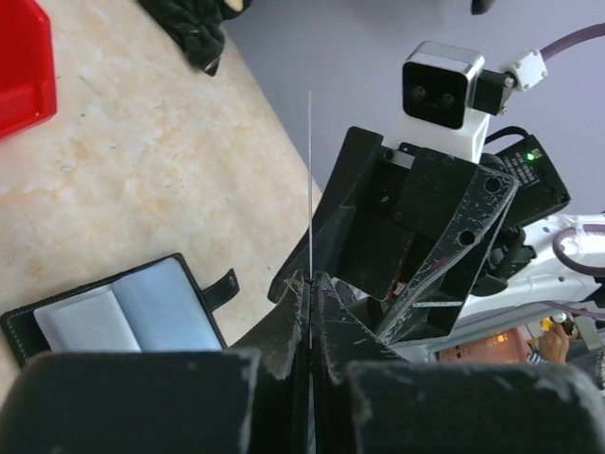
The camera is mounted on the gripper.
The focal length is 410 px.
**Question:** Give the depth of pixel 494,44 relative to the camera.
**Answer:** Approximately 64.0 centimeters

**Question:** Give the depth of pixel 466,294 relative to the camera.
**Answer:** Approximately 23.0 centimeters

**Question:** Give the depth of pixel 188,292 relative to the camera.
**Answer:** Approximately 34.8 centimeters

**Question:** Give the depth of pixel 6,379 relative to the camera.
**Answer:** Approximately 22.3 centimeters

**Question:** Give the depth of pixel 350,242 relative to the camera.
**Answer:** Approximately 25.1 centimeters

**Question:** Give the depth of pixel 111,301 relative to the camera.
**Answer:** Approximately 28.9 centimeters

